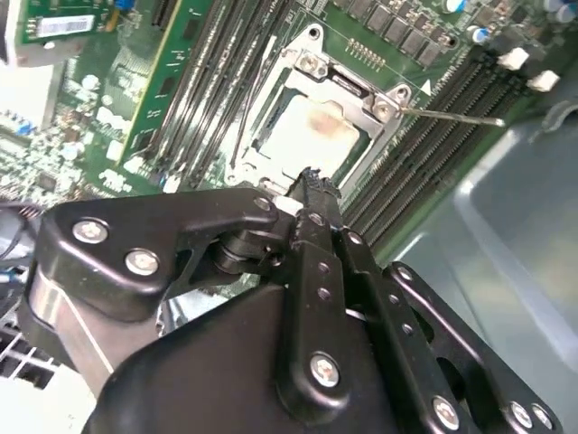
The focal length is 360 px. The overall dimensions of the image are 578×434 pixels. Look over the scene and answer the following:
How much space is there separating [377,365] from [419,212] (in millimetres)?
166

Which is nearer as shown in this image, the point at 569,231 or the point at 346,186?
the point at 569,231

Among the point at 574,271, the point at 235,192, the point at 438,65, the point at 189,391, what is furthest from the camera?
the point at 438,65

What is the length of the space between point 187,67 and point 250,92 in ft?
0.114

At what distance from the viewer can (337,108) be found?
0.191m

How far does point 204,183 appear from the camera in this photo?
8.89 inches

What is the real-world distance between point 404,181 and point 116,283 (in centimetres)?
18.6

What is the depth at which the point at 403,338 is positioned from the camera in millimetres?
79

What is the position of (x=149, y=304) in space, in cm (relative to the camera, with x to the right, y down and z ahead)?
(-2.6, 1.7, 6.7)

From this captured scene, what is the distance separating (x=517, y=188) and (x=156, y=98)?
0.613ft

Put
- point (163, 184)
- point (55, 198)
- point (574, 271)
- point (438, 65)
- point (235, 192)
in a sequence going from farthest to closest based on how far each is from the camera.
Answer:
point (55, 198) > point (163, 184) > point (438, 65) > point (574, 271) > point (235, 192)

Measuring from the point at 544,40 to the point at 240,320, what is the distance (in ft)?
0.663

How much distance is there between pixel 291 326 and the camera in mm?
70

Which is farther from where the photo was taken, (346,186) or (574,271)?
(346,186)

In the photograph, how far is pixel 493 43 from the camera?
0.163 m

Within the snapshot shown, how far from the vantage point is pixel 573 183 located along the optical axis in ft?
0.503

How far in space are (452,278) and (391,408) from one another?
5.38 inches

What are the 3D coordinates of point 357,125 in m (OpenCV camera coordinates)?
(0.038, -0.049, 0.194)

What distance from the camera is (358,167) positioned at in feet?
0.693

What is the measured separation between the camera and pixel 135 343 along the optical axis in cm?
6.5

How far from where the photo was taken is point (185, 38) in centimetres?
16.7

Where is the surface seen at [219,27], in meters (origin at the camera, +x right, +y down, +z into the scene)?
(-0.033, -0.093, 0.176)

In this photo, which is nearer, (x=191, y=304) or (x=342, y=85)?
(x=342, y=85)
